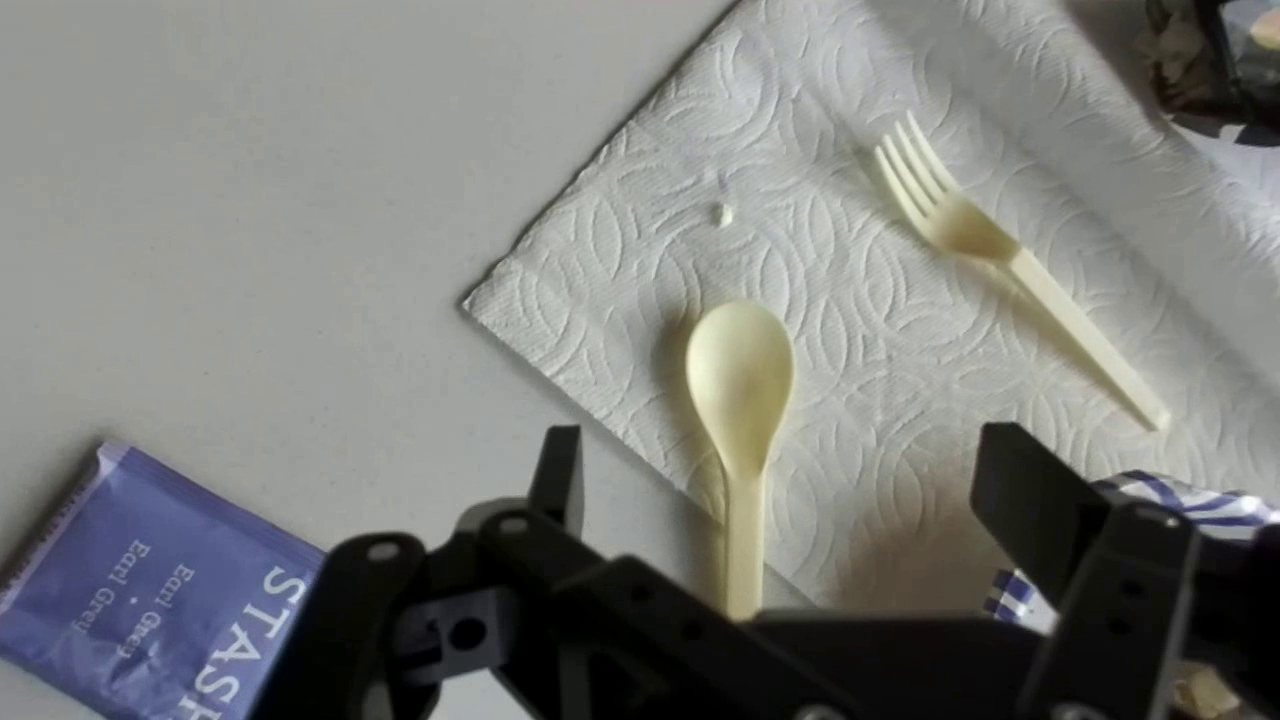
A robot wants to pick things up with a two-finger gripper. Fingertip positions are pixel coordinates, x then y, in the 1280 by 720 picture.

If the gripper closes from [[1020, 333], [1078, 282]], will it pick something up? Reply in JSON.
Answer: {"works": true}

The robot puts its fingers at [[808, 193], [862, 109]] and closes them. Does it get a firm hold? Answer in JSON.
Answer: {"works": false, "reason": "slips"}

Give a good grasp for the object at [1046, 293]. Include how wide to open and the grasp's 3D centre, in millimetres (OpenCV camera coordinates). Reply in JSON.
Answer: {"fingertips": [[964, 334], [1030, 183]], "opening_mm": 63, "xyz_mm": [125, -38, 260]}

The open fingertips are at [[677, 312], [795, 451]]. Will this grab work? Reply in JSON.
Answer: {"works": true}

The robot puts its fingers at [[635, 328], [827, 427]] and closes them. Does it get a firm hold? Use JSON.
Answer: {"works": true}

